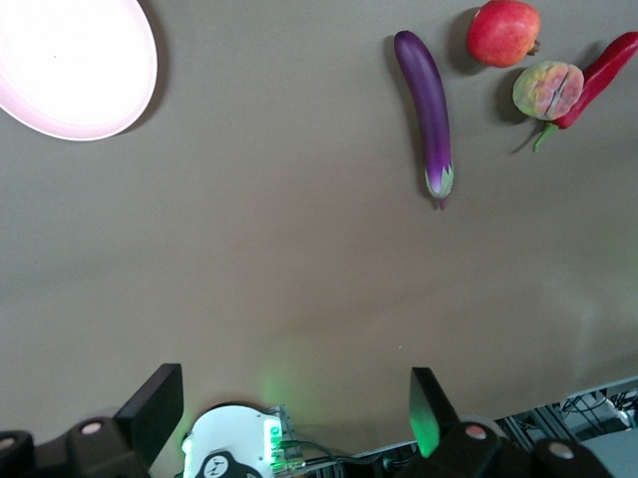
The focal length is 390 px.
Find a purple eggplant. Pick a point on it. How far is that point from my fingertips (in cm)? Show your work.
Where the fingertips would meet: at (297, 389), depth ≈ 16.4 cm
Purple eggplant: at (428, 109), depth ≈ 49.9 cm
Forward = object depth - fingertip depth = 49.9 - 16.4 = 33.5 cm
Right of the fingertips ≈ 14.8 cm
Down from the fingertips ≈ -23.7 cm
Total distance = √(forward² + right² + down²) = √(33.5² + 14.8² + (-23.7)²) = 43.6 cm
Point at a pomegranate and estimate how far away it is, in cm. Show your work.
Position in the image: (503, 33)
Opposite edges: (473, 20), (533, 45)
Span in the image = √((533 - 473)² + (45 - 20)²) = 65 px
Actual span ≈ 7.7 cm
Depth = focal length × actual span / span in the image = 390 × 7.7 / 65 = 46.2 cm
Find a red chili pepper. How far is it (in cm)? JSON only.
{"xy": [600, 77], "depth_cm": 49.8}
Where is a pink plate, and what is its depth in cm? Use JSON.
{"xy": [69, 65], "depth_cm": 43.8}
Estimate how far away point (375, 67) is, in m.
0.499
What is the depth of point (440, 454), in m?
0.092
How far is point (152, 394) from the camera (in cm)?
12.4
